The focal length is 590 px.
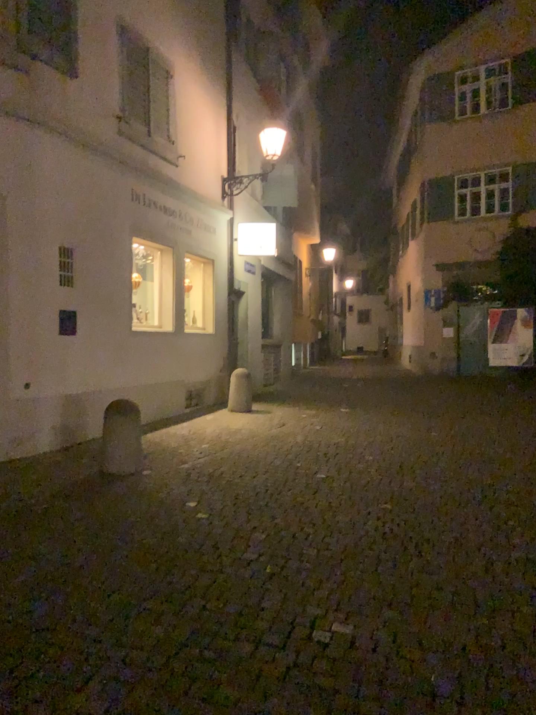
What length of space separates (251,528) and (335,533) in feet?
1.97

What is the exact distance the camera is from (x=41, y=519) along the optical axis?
4258 mm

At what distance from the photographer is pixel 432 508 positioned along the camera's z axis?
15.6 feet

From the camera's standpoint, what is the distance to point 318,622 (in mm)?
2975

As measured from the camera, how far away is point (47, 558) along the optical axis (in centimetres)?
364

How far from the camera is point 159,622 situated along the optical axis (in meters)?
2.94

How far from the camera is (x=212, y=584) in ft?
11.1

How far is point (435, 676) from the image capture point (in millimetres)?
2562

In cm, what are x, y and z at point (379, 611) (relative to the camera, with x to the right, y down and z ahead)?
(59, 137, 311)

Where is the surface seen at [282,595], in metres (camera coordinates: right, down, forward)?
(0.08, 1.35, 3.27)

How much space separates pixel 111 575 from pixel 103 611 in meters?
0.43

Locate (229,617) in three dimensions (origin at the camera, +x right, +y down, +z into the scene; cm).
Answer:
(-19, 135, 301)

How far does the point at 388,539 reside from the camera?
4125mm

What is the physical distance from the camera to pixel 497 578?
11.6 feet
